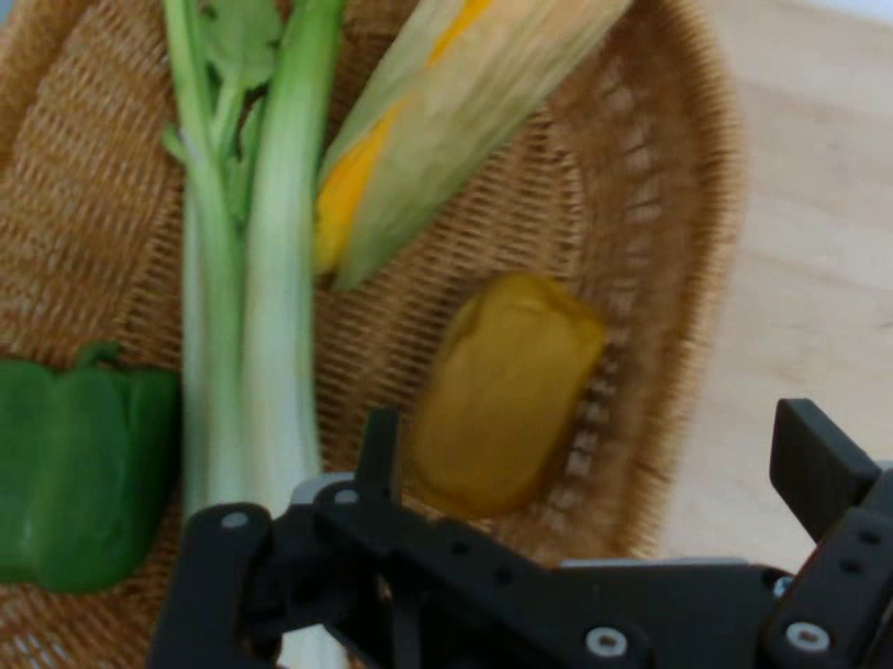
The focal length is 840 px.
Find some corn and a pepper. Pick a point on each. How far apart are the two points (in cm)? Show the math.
Corn: at (469, 66), depth ≈ 27.4 cm
Pepper: at (88, 432), depth ≈ 27.5 cm
Offset across the image ≈ 17.1 cm
Depth offset = 27.5 - 27.4 = 0.1 cm
Total distance = sqrt(offset across the image^2 + depth offset^2) = sqrt(17.1^2 + 0.1^2) = 17.1 cm
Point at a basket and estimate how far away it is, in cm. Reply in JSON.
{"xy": [611, 198], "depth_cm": 34.2}
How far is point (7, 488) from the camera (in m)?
0.266
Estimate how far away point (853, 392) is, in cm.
34.0
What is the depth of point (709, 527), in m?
0.332
